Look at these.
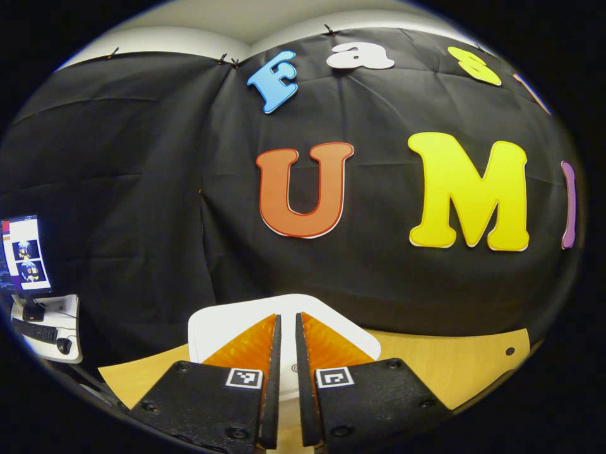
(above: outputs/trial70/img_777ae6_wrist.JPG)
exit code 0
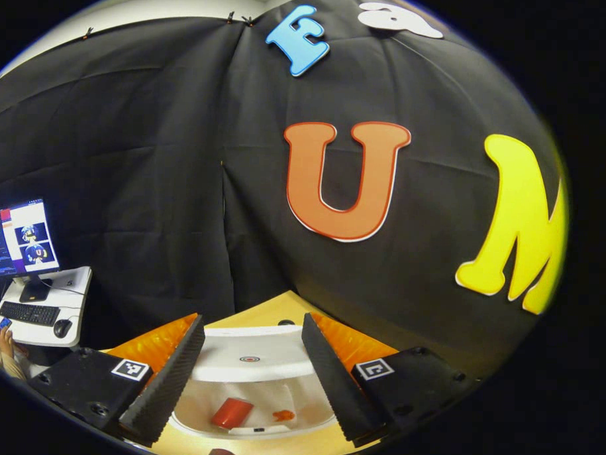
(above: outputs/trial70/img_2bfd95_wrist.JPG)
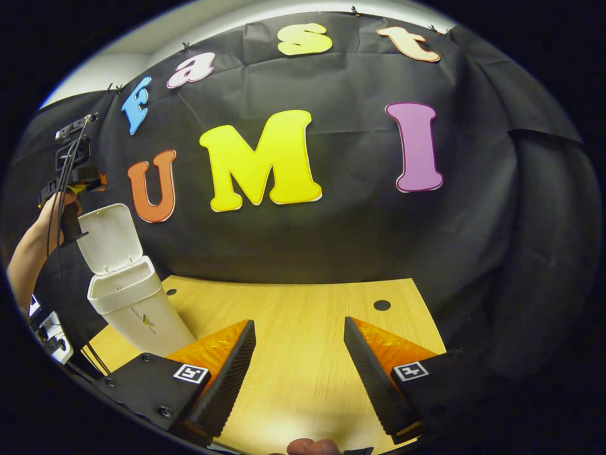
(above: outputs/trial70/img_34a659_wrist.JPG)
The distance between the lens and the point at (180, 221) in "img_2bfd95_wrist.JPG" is 64.9 centimeters.
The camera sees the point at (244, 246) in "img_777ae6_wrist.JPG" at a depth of 64.4 centimeters.
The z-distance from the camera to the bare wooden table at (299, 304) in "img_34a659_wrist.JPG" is 61.0 centimeters.
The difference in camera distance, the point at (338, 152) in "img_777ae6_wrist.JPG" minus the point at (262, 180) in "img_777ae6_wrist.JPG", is -11.5 centimeters.
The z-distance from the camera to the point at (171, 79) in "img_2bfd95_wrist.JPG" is 43.9 centimeters.
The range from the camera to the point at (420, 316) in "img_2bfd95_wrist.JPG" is 35.8 centimeters.
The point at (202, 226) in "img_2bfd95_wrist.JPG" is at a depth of 68.9 centimeters.
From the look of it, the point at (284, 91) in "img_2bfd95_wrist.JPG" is 48.6 centimeters from the camera.
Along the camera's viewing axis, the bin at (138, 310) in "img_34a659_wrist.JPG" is 30.0 centimeters out.
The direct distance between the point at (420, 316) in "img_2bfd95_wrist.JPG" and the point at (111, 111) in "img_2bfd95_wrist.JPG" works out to 105.7 centimeters.
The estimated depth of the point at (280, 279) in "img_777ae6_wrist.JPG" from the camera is 60.3 centimeters.
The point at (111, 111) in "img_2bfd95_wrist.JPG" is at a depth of 36.7 centimeters.
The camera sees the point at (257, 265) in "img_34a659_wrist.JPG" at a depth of 68.0 centimeters.
